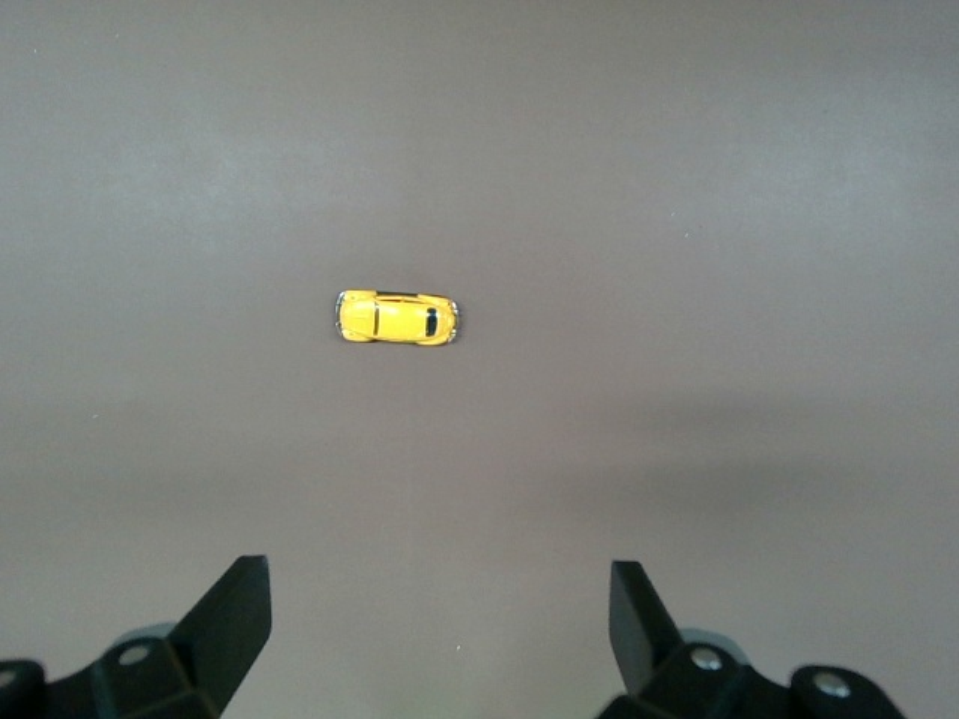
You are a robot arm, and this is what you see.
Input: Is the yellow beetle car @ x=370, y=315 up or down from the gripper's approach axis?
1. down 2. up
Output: 2. up
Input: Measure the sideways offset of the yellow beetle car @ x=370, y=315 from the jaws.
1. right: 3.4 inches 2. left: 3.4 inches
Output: 2. left: 3.4 inches
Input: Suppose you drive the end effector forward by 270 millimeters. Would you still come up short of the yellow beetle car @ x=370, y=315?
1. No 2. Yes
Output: 2. Yes
